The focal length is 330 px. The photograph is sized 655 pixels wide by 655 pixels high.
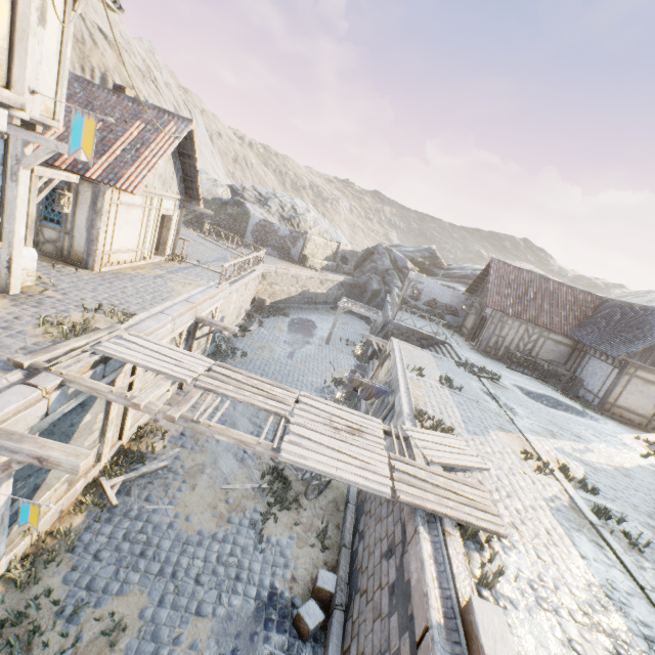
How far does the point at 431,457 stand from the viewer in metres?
7.10

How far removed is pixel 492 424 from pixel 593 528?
3819 millimetres

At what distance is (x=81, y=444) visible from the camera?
696 cm

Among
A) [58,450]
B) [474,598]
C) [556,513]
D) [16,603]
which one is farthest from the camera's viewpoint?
[556,513]

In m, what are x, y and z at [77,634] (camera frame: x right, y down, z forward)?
(-3.91, 4.79, 5.12)

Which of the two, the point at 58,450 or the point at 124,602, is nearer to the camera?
the point at 58,450

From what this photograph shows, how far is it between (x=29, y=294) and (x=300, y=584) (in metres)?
9.54

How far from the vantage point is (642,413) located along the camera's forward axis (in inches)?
667

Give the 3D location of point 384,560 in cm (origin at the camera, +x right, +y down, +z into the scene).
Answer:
(109, 445, 627)

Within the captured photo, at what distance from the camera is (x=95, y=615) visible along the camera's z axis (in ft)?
18.2

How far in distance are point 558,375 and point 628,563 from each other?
16211mm

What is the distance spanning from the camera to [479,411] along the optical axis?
1132 cm

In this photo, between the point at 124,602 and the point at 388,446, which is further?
the point at 388,446

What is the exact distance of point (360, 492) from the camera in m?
9.50

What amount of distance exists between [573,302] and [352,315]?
61.6 feet

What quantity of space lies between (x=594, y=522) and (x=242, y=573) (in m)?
7.74

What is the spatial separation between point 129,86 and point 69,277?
6046 cm

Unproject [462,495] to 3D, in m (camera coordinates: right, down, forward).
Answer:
(2.52, 3.16, 6.14)

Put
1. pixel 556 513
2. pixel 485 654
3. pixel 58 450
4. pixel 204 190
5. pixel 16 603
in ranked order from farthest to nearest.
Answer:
pixel 204 190, pixel 556 513, pixel 16 603, pixel 58 450, pixel 485 654

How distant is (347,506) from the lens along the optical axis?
365 inches

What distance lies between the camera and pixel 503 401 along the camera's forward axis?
13320mm

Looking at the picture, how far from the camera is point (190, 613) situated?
238 inches

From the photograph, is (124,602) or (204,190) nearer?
(124,602)
